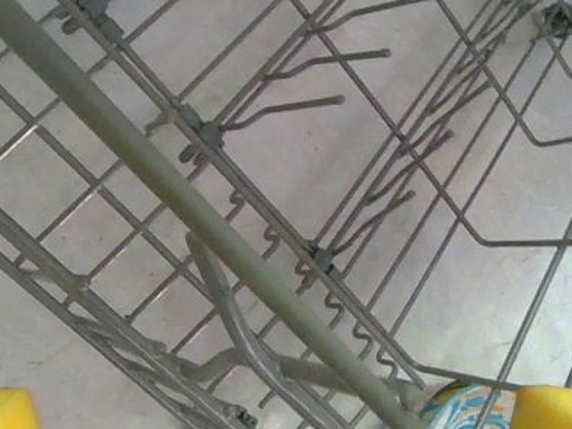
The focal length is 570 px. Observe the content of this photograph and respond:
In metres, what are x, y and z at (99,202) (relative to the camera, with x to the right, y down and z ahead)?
(-0.101, -0.007, 0.307)

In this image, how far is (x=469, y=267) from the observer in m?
0.460

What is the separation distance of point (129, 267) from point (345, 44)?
222 millimetres

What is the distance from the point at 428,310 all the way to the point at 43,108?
299 mm

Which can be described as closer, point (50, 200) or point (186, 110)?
point (50, 200)

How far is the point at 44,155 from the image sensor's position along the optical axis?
11.53 inches

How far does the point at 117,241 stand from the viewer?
1.020ft

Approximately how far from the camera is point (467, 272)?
0.460 m

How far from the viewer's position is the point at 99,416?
0.299m

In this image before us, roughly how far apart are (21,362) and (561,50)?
21.08 inches

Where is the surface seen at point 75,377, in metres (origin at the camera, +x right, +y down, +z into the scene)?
(-0.109, 0.084, 0.294)

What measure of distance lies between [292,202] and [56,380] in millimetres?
175

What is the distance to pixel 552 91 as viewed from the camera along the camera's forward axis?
21.50 inches

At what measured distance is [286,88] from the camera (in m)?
0.380

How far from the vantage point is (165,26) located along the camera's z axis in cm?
33.5

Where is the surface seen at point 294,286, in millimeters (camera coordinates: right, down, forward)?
(5, 46, 372)

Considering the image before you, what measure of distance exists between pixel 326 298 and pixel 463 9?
28.1 cm

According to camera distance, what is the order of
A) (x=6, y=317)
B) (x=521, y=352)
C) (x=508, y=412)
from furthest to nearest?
(x=521, y=352) → (x=508, y=412) → (x=6, y=317)

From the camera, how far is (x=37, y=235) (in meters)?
0.289

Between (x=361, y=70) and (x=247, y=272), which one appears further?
(x=361, y=70)

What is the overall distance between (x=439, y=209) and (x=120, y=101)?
257mm

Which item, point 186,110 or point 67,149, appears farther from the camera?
point 186,110

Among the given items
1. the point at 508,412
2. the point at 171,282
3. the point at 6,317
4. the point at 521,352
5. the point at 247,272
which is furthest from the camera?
the point at 521,352
